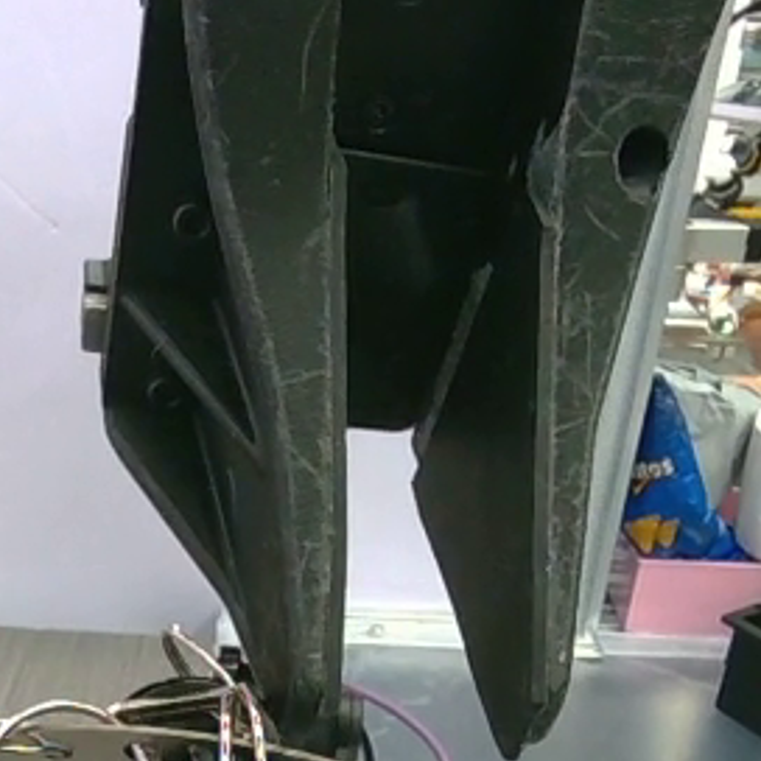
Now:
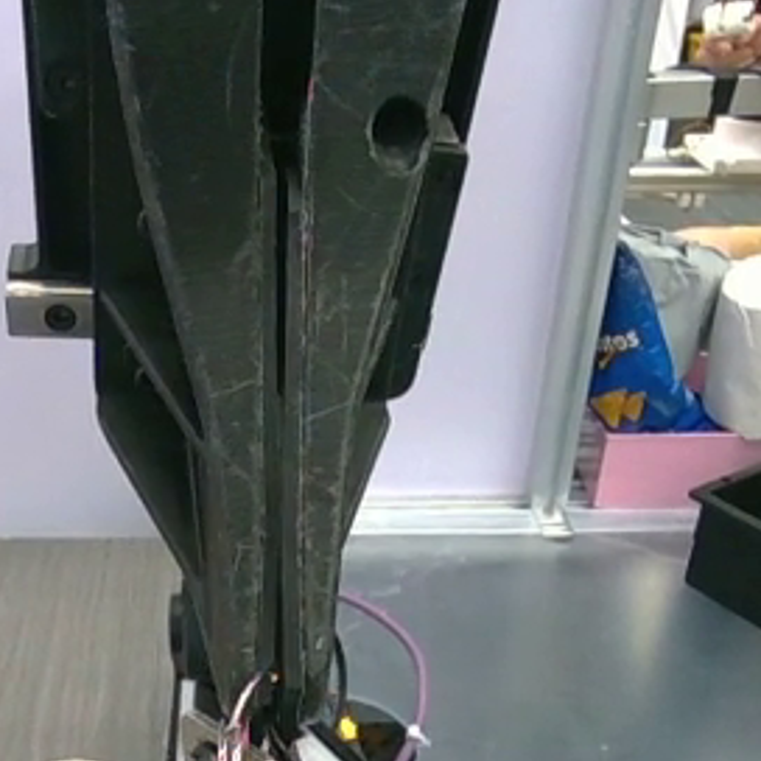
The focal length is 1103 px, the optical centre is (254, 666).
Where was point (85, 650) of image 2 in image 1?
hidden
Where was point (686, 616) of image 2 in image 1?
[718, 742]
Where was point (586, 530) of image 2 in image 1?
[616, 652]
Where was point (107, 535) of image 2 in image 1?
[140, 631]
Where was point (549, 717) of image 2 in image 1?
out of view
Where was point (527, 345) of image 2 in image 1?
hidden
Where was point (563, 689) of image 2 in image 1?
out of view
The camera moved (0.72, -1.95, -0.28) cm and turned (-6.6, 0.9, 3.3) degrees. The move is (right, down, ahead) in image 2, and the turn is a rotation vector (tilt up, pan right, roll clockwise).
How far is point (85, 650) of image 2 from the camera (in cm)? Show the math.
Same point in image 1: hidden, so can't triangulate
Estimated depth ~ 77.3 cm
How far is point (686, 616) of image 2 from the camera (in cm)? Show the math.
Same point in image 1: (718, 742)
Lens distortion: small
Without the rotation = (718, 742) rotated by (6.6, -0.9, -3.3) degrees = (698, 589)
Disparity in y = 589 - 616 = -27 px
Pixels from centre = 589 - 666 = -77 px
Depth = (focal length * move down - pixels from centre * move ahead) / disparity = (1103 * (-1.95) - (-77) * (-0.28)) / (-27) = (-2150.85 - 21.56) / (-27) = -2172.41 / (-27) = 80.5 cm
